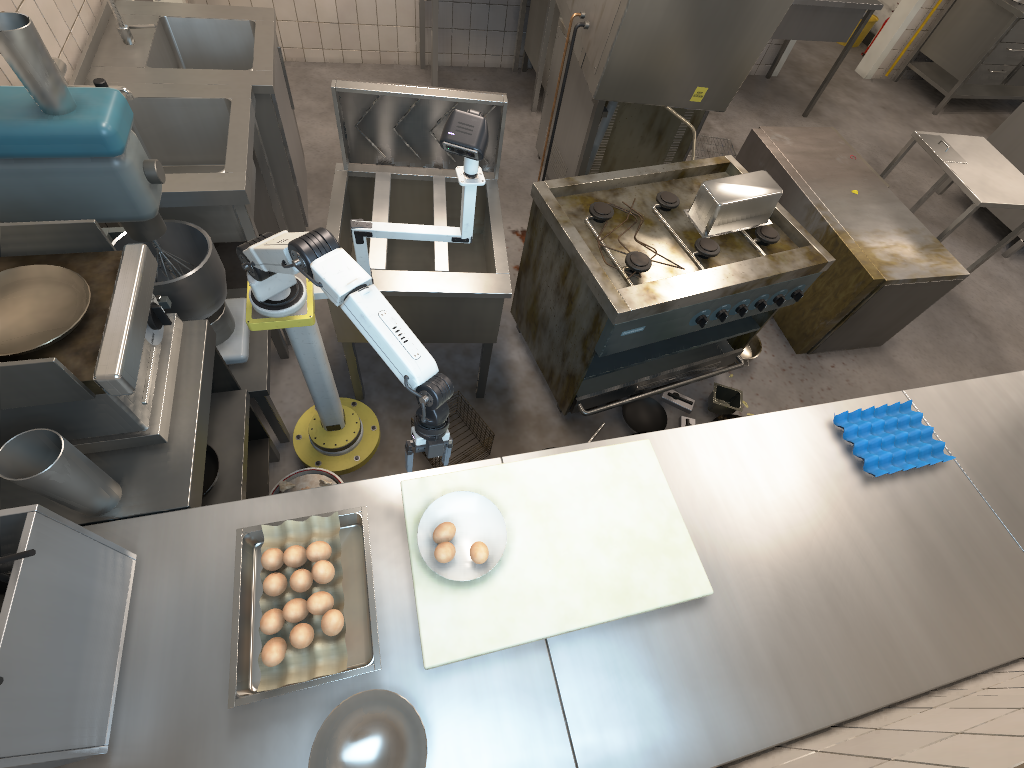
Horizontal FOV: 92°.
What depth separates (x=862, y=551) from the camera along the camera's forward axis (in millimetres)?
1267

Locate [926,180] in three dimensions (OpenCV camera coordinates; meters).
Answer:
(3.485, -1.711, 4.149)

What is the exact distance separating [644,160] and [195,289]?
2.465 m

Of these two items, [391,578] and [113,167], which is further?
[113,167]

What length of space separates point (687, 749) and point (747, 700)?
6.76 inches

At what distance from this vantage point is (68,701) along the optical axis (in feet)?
2.533

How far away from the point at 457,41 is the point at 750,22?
266.4 cm

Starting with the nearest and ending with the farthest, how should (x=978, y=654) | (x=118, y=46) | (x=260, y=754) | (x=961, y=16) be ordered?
(x=260, y=754)
(x=978, y=654)
(x=118, y=46)
(x=961, y=16)

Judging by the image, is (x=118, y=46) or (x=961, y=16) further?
(x=961, y=16)

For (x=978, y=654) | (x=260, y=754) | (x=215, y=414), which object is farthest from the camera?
(x=215, y=414)

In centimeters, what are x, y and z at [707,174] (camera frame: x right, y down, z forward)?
(89.3, -95.7, 225.4)

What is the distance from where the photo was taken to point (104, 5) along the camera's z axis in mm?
2130

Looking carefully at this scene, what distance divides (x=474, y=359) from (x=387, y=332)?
5.305ft

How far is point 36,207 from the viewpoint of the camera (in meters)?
1.234

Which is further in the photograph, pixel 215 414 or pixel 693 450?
pixel 215 414

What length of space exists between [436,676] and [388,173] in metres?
1.803

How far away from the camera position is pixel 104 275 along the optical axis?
42.68 inches

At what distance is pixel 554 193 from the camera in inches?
78.26

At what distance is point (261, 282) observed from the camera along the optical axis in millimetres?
1197

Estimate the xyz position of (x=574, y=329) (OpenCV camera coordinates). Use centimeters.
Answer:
(25.0, -21.8, 197.6)

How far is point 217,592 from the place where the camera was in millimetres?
1020

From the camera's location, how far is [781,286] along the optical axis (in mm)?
1961

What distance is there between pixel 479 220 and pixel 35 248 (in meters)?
1.565
